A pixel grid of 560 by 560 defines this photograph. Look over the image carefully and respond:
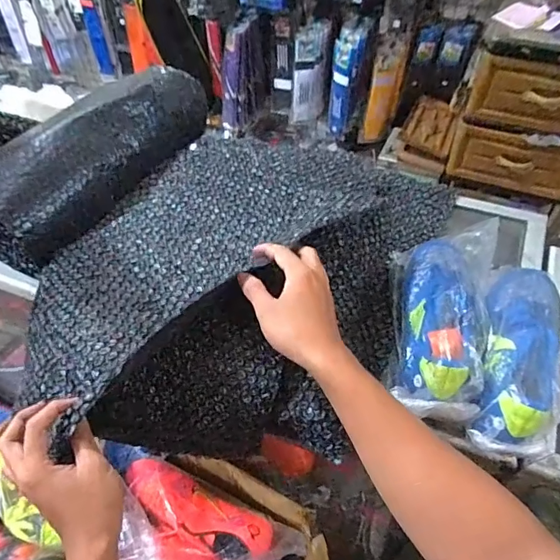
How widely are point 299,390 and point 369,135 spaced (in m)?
1.74

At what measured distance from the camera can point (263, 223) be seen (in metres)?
0.64

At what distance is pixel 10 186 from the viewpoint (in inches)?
23.93

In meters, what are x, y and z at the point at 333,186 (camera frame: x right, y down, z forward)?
(0.078, -0.132, 0.705)

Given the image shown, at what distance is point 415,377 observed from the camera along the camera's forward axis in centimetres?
47.3

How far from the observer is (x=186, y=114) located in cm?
81.7

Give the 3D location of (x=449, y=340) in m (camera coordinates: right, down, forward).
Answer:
(0.172, 0.064, 0.468)

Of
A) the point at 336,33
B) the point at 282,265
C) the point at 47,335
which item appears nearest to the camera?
the point at 282,265

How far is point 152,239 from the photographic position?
24.90 inches

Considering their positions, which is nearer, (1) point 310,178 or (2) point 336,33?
(1) point 310,178

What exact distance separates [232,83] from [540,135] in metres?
1.24

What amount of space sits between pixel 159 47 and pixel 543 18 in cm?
141.1

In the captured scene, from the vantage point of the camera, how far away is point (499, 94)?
5.175ft

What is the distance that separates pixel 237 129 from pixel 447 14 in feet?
3.12

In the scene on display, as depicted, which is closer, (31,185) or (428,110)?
(31,185)

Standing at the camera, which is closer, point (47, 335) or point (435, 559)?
point (435, 559)

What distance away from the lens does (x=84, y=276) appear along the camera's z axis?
585mm

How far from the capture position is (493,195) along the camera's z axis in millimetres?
1814

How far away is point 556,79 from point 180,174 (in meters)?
1.30

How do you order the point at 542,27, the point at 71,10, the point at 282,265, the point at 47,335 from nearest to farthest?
the point at 282,265 < the point at 47,335 < the point at 542,27 < the point at 71,10

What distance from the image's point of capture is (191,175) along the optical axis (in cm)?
73.3

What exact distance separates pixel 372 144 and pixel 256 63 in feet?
2.02

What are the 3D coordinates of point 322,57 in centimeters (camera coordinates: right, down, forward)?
(17.1, -89.7, 203.3)
